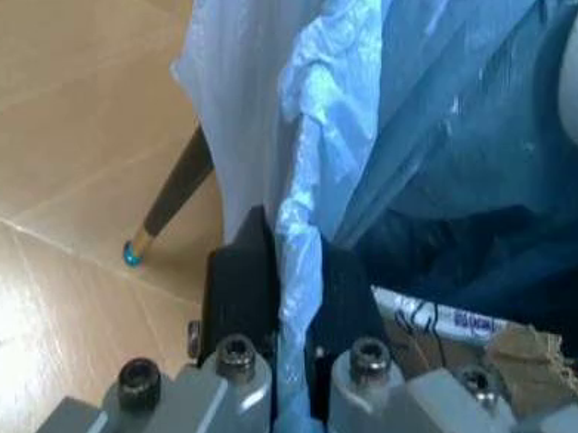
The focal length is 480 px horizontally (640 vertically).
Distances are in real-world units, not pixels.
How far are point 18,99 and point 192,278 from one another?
14.33 inches

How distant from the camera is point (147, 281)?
0.78 meters

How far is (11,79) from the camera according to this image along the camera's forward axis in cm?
74.9

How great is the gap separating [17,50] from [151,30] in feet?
0.79

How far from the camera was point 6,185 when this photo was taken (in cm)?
70.7

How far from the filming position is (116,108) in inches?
32.41

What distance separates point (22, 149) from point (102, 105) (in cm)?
14.6

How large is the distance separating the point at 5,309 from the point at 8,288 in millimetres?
24

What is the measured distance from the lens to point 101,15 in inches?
33.56

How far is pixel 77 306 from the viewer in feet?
2.35

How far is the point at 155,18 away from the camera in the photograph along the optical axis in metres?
0.91

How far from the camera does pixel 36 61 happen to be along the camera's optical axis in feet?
2.55

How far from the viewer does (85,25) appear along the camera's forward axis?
833 millimetres

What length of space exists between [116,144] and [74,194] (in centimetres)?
10.0

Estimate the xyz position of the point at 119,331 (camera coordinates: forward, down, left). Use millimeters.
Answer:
(736, 138, 270)

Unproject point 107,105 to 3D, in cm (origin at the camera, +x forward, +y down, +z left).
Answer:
(81.7, -14.6, 31.9)

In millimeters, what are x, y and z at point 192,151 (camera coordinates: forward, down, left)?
(561, -57, 114)
